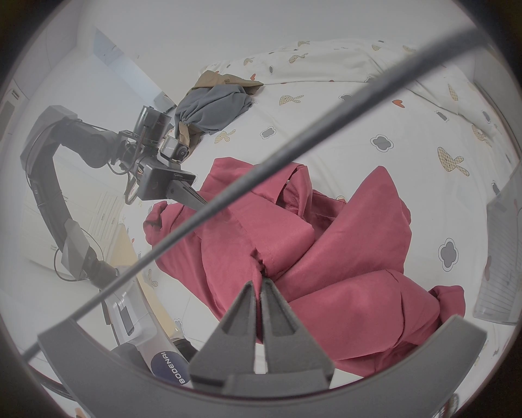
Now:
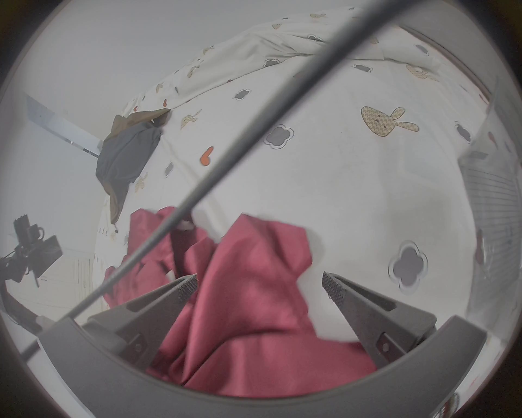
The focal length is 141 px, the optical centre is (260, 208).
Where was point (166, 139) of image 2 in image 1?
[261, 108]
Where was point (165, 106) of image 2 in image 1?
[254, 79]
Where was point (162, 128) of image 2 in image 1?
[254, 98]
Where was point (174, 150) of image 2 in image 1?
[274, 119]
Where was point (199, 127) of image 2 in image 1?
[304, 109]
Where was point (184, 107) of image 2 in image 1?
[279, 87]
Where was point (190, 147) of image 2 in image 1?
[295, 122]
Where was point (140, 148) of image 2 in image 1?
[232, 106]
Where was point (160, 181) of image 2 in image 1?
[256, 140]
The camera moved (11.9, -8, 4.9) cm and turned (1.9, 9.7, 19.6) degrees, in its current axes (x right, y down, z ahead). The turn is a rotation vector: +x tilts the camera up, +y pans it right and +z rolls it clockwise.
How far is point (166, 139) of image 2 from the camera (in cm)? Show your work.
Same point in image 1: (261, 108)
Lens distortion: too large to triangulate
Depth: about 37.8 cm
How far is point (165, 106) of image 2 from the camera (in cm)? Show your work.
Same point in image 1: (254, 79)
Lens distortion: too large to triangulate
Depth: about 52.7 cm
